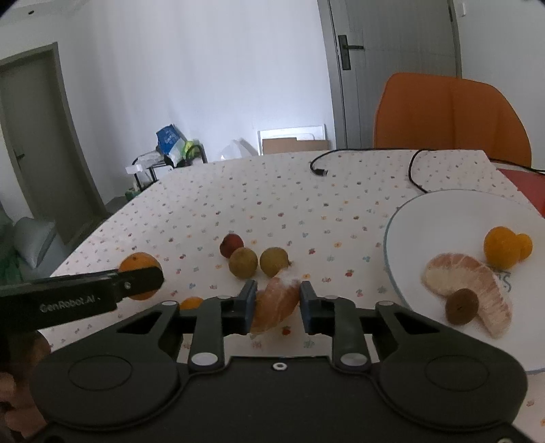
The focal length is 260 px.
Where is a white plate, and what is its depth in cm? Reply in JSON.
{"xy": [436, 223], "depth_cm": 21.1}
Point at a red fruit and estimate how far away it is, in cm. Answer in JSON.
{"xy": [231, 242], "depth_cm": 24.6}
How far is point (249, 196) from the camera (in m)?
0.364
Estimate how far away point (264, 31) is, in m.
1.268
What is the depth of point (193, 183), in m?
0.461
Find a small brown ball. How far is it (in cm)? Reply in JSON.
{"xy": [462, 305], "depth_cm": 13.2}
